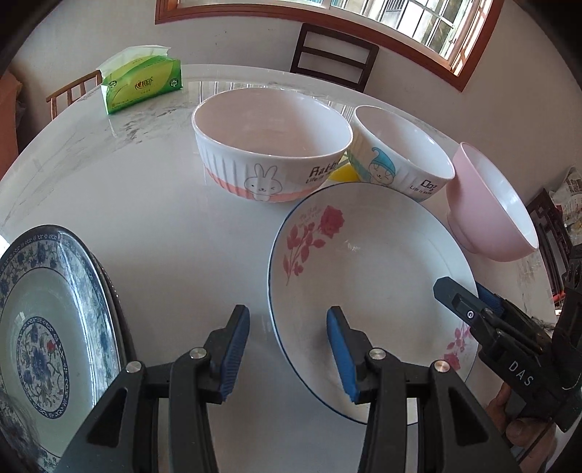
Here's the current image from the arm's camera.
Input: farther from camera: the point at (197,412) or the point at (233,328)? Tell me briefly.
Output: The point at (233,328) is the farther one.
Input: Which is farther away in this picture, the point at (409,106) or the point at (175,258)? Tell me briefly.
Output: The point at (409,106), I'd say.
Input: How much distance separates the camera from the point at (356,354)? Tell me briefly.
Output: It's 0.077 m away.
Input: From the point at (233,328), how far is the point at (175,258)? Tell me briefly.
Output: Roughly 0.072 m.
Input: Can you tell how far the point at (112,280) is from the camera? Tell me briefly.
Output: 0.118 m, roughly.
